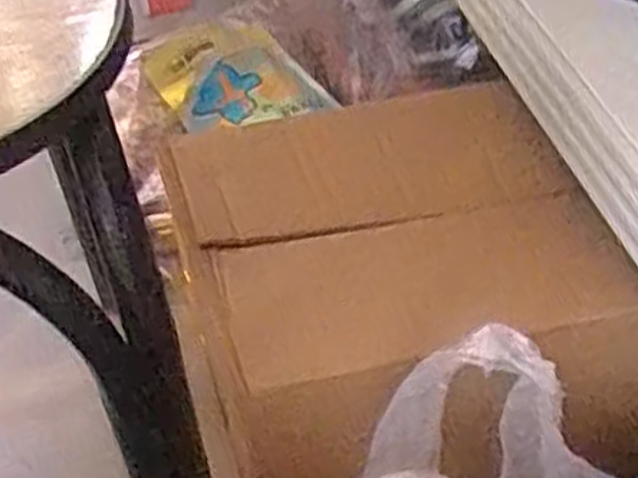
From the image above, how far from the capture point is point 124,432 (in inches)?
19.81

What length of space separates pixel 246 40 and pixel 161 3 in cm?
37.0

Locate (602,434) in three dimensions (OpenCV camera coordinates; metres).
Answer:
(0.194, 0.134, 0.638)

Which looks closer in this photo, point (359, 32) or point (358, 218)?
point (358, 218)

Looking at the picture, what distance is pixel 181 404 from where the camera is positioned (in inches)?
19.92

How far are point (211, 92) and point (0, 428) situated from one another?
0.383 meters

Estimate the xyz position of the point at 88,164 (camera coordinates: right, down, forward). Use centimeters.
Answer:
(-11.4, -3.7, 46.6)

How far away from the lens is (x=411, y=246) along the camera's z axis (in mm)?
677

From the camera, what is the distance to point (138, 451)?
0.510 meters

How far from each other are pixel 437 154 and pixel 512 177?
0.060m

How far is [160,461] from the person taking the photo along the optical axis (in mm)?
516

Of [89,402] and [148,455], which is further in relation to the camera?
[89,402]

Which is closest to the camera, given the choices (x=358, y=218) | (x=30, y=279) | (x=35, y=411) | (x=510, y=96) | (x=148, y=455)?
(x=30, y=279)

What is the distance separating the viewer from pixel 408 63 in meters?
0.836

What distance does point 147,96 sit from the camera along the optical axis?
97.6cm

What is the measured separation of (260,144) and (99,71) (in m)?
0.283

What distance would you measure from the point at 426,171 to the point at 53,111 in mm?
322

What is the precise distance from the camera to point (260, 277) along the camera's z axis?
655mm

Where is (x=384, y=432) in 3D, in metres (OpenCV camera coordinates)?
(0.029, 0.086, 0.412)

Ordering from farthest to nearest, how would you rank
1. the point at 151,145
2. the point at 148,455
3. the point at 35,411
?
1. the point at 151,145
2. the point at 35,411
3. the point at 148,455

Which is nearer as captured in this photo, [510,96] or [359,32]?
[510,96]

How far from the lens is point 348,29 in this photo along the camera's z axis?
93.9cm

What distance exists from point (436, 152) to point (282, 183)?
0.118m
